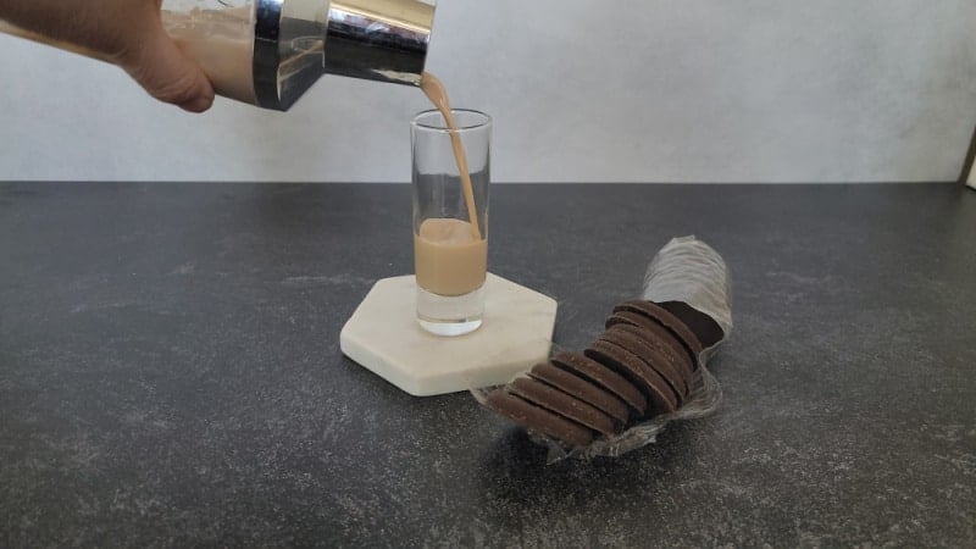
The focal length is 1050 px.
[request] In the real world, how long is the hexagonal coaster at (449, 356) (millimeters)?
[reply] 102 mm
[request] hey which is further back, the tall shot glass or the round chocolate cookie at (538, 419)
[reply] the tall shot glass
[request] What is the longest measurement of the tall shot glass (millimeters)?
[reply] 105 mm
